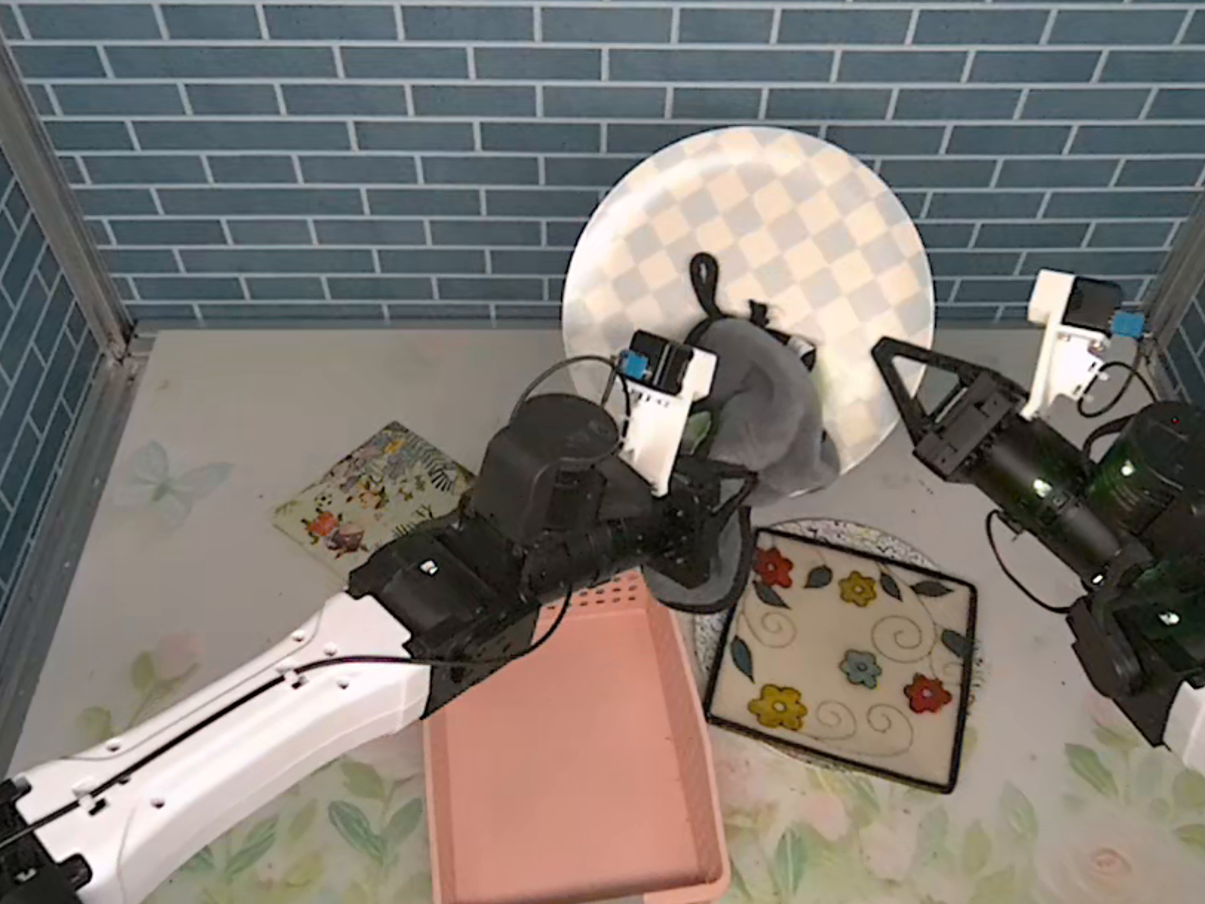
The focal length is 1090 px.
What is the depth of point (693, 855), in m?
0.859
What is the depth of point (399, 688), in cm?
52.4
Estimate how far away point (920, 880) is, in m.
0.852
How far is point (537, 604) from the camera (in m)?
0.580
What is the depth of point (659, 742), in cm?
92.2
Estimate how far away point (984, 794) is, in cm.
89.7
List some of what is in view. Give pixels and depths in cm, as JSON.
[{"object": "square floral plate black rim", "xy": [862, 661], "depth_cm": 95.6}]
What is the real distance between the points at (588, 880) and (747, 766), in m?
0.164
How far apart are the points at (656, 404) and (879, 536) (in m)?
0.471
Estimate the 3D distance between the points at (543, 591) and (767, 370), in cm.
20.1
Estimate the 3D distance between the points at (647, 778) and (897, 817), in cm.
20.4
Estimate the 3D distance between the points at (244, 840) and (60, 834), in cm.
48.0
